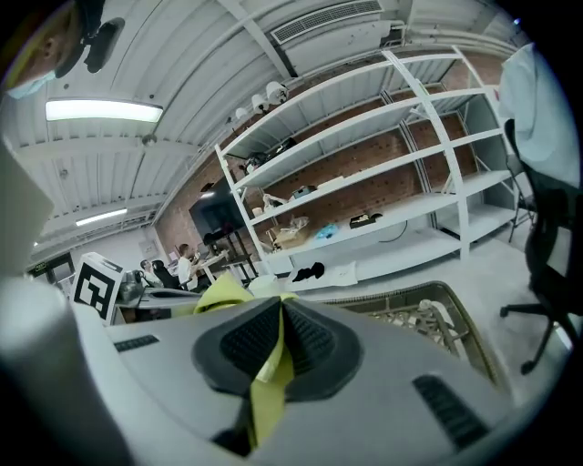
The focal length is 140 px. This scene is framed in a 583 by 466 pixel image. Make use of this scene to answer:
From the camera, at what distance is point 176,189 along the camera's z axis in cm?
259.0

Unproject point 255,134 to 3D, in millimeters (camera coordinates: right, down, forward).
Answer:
(-284, -1017, 1231)

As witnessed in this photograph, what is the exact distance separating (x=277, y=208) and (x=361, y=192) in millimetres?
1046

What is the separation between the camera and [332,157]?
4.883ft

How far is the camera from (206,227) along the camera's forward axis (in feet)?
6.591

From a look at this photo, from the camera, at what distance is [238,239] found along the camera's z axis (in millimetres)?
1999

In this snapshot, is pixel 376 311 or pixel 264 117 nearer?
pixel 376 311

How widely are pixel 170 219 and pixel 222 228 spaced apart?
8.538 ft

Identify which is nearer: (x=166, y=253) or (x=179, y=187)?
(x=179, y=187)

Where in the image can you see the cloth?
(267, 383)

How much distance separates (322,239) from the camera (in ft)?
3.898

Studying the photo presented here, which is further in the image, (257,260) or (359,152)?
(257,260)

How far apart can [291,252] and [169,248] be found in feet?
14.226

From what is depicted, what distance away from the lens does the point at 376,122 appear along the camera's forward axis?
2.953ft

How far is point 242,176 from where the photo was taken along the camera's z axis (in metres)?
2.006

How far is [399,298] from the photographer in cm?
26.8

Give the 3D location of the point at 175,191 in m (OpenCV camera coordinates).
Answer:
(-2.481, -0.941, 2.626)

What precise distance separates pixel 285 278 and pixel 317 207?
3.798 ft
